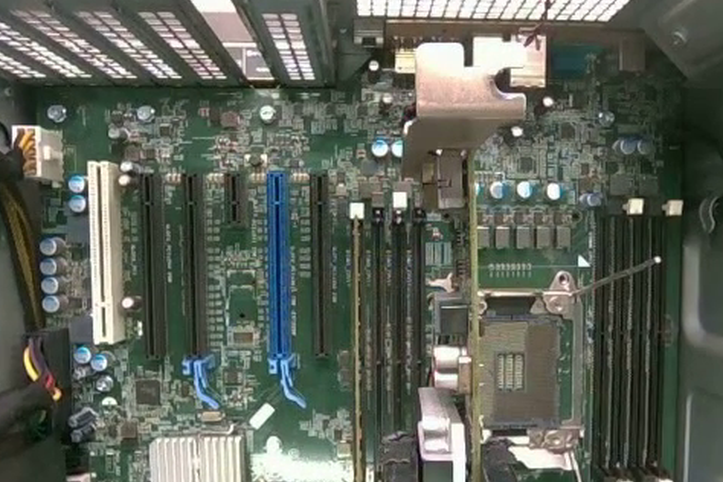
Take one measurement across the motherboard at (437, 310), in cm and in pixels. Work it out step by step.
Actual size ≈ 30.7 cm
Opposite edges: (72, 335), (676, 295)
Apparent size = sqrt((676 - 72)^2 + (335 - 295)^2) = 605 px
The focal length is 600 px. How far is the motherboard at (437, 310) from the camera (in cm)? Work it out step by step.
Depth = focal length * actual size / apparent size = 600 * 30.7 / 605 = 30.4 cm
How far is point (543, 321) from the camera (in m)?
0.309
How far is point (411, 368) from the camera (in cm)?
30.4
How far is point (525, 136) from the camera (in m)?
0.305
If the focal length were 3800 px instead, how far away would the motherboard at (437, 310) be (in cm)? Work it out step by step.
Depth = focal length * actual size / apparent size = 3800 * 30.7 / 605 = 192.8 cm
